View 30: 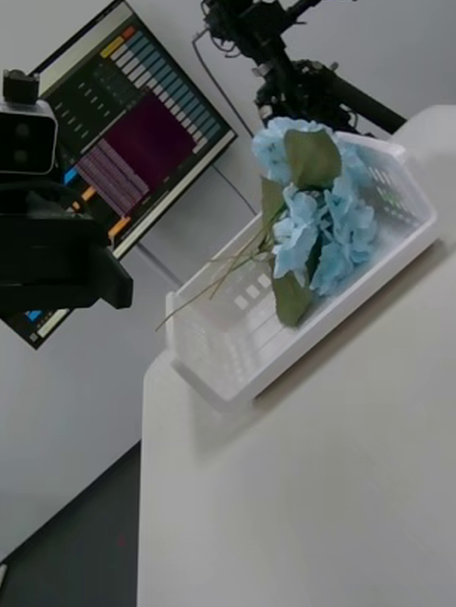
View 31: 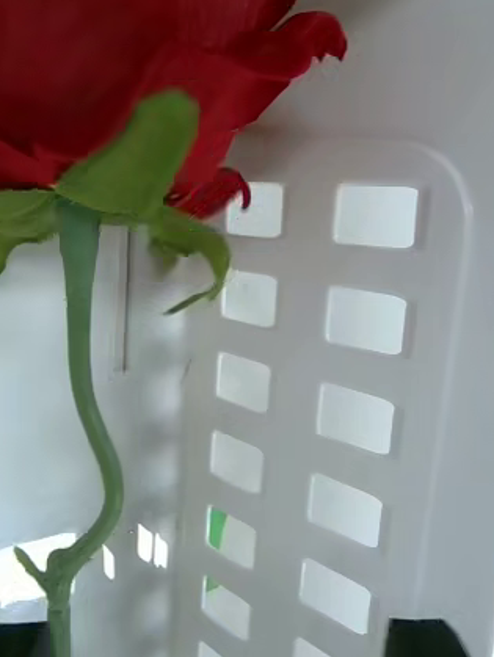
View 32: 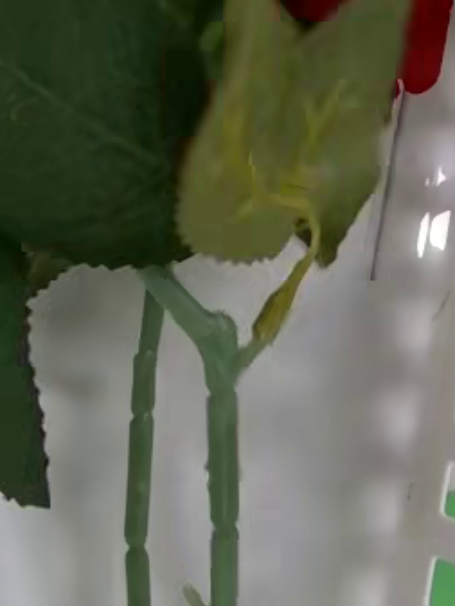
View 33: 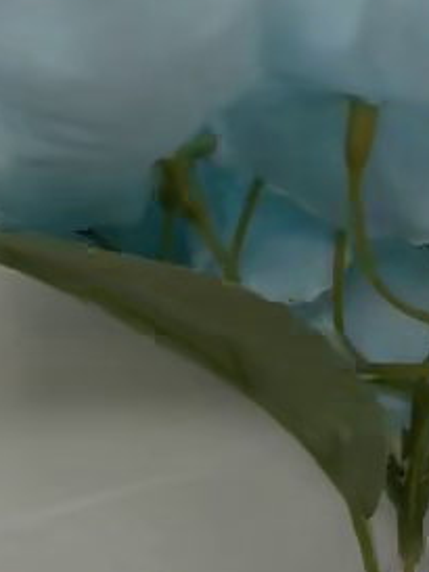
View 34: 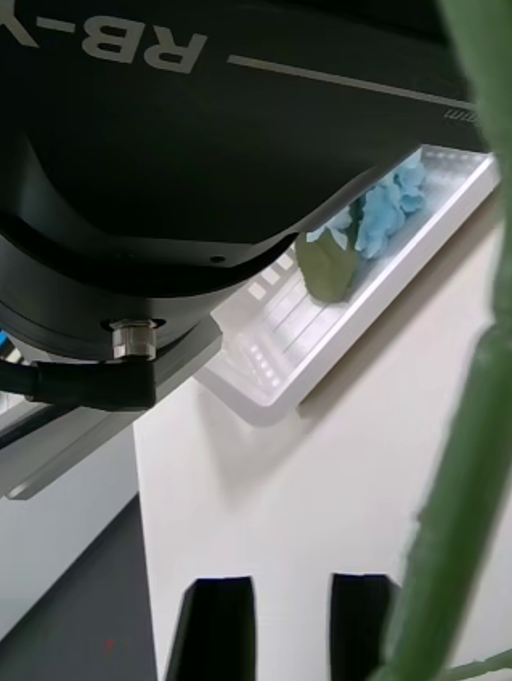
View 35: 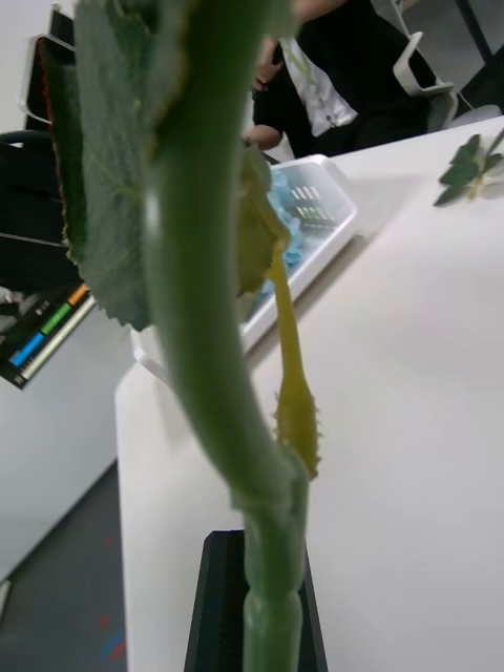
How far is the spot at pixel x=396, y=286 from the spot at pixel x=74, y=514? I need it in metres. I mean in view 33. 0.08 m
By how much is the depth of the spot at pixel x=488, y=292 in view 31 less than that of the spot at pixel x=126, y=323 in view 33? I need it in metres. 0.03 m
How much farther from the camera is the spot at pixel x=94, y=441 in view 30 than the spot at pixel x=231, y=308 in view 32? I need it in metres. 2.61 m
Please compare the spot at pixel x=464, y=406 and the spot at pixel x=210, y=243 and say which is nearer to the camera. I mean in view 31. the spot at pixel x=464, y=406
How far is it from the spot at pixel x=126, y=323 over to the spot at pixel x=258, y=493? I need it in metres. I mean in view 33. 0.04 m
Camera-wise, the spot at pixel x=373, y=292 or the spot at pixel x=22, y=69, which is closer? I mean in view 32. the spot at pixel x=22, y=69
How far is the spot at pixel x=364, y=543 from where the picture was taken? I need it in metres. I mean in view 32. 0.19 m
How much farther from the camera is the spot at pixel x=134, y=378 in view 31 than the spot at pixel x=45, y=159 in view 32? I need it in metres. 0.08 m
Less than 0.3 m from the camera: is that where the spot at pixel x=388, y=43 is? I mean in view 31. yes
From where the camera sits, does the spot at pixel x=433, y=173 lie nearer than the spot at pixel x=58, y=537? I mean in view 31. yes
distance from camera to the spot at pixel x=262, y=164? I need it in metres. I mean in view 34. 0.10 m
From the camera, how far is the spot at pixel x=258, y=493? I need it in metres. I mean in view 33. 0.17 m
